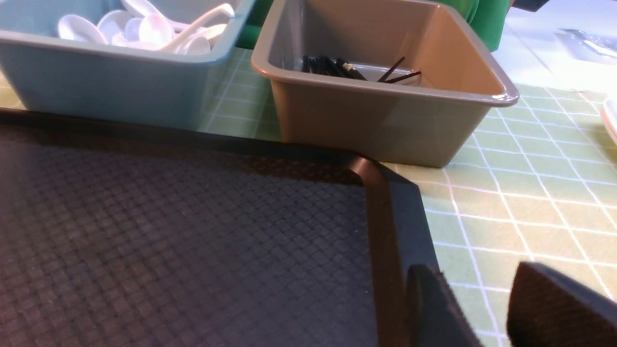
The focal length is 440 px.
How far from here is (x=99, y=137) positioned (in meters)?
0.410

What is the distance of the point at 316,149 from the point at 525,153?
23.2 centimetres

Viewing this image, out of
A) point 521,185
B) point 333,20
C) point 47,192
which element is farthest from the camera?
point 333,20

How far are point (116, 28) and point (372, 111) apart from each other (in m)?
0.382

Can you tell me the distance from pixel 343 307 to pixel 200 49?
1.150 ft

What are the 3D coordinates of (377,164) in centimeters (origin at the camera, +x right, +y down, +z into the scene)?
(5.6, -1.6, 40.5)

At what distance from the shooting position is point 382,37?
60.8 centimetres

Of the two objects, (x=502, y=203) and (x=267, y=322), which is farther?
(x=502, y=203)

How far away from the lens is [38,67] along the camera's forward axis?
0.373m

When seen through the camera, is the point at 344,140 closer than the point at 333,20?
Yes

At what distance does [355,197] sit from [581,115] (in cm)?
37.0

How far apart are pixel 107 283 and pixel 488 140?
399mm

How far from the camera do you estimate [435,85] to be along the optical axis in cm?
55.6

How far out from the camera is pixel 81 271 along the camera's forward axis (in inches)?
11.33

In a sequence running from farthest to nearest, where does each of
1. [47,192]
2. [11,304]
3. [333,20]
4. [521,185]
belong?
[333,20]
[521,185]
[47,192]
[11,304]

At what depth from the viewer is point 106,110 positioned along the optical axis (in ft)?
1.348

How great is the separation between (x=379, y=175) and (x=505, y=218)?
0.374 feet

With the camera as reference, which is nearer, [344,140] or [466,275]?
[466,275]

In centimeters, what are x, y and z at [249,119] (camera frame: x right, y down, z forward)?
(-7.2, -6.7, 47.1)

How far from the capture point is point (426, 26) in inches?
23.42

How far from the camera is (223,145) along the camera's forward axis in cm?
41.2

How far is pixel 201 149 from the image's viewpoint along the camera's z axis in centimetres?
41.3

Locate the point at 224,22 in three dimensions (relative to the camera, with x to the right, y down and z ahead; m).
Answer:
(-0.098, -0.168, 0.462)
